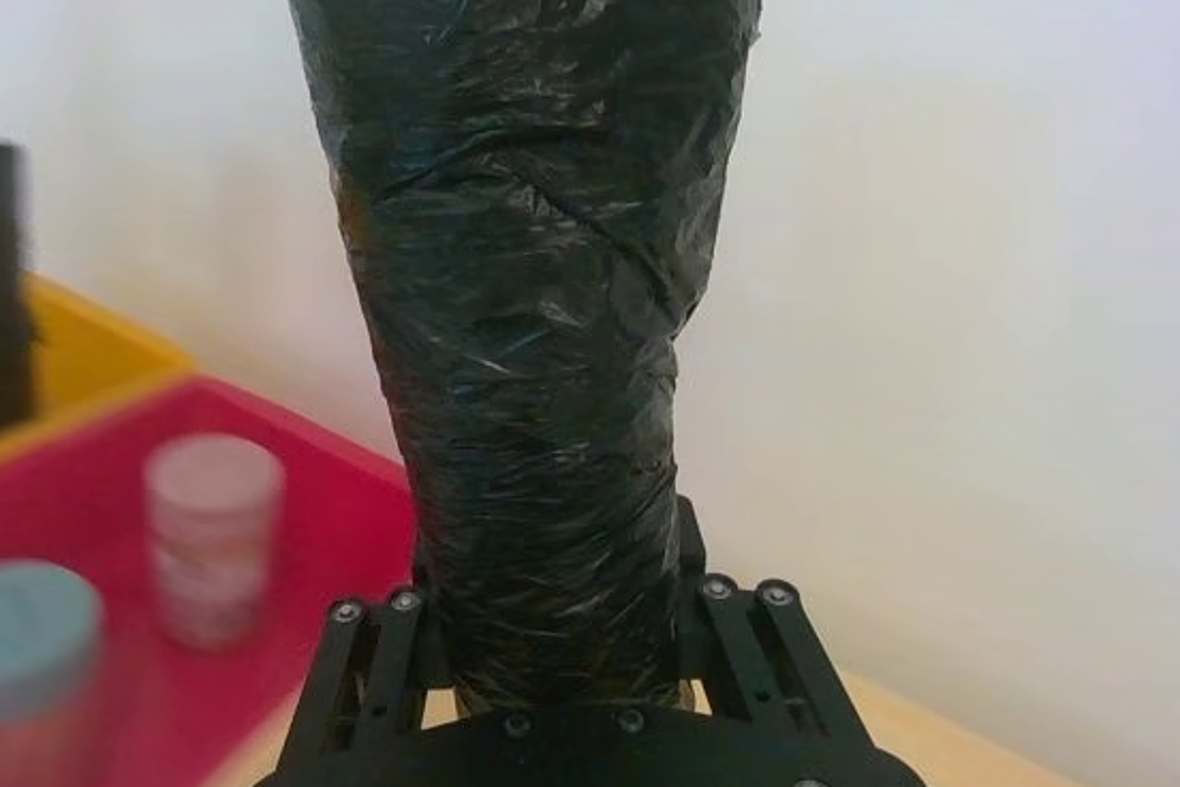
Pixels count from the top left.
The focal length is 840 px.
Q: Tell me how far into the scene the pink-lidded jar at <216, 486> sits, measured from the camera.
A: 33.2 centimeters
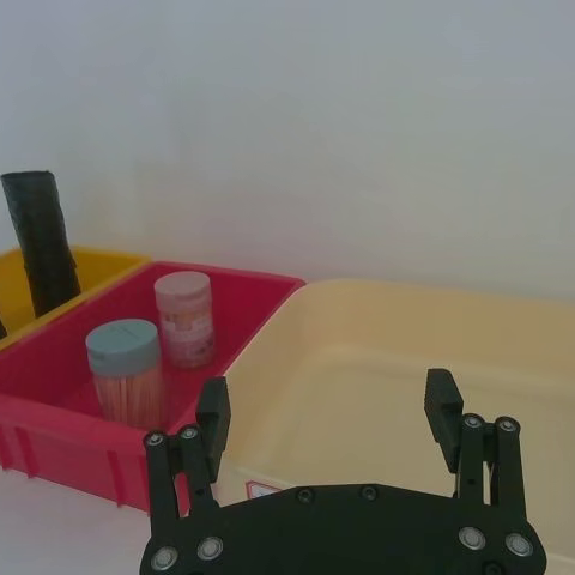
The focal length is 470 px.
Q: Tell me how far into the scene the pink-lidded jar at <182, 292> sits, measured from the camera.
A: 40.5 centimeters
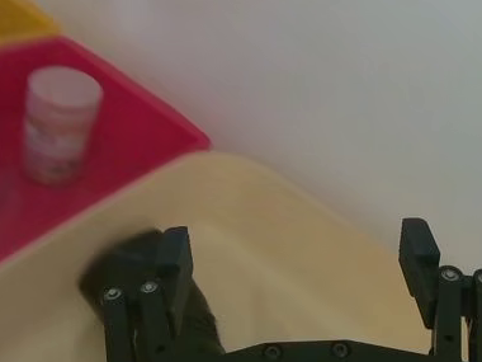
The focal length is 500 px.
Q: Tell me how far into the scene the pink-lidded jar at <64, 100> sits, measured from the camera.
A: 34.3 centimeters
